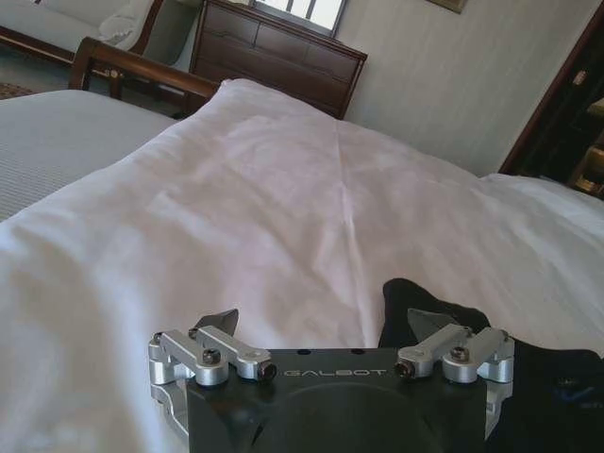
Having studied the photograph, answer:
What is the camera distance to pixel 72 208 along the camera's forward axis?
0.311 metres

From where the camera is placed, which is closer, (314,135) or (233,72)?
(314,135)

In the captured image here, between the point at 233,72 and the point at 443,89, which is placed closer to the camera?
the point at 233,72

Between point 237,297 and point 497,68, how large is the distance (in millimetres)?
3457

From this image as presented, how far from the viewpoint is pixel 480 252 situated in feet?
1.820

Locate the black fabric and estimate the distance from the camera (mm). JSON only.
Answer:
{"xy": [540, 392], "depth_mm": 308}

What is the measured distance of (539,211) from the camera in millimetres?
1055

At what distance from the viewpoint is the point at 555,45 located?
2.930 meters

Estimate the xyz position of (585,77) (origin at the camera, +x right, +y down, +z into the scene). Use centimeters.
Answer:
(217.0, -118.8, 286.0)

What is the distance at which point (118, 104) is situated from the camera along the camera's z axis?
1.168 m

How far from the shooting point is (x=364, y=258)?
0.389 m

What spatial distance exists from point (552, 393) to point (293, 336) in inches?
9.26

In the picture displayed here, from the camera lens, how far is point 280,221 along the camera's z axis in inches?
16.27

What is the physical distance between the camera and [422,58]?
298.9 centimetres

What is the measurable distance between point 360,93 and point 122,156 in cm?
262.0

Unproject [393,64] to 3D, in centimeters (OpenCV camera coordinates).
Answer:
(71.7, -135.4, 301.0)

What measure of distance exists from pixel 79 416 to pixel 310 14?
3.199m

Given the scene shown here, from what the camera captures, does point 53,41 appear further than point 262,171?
Yes
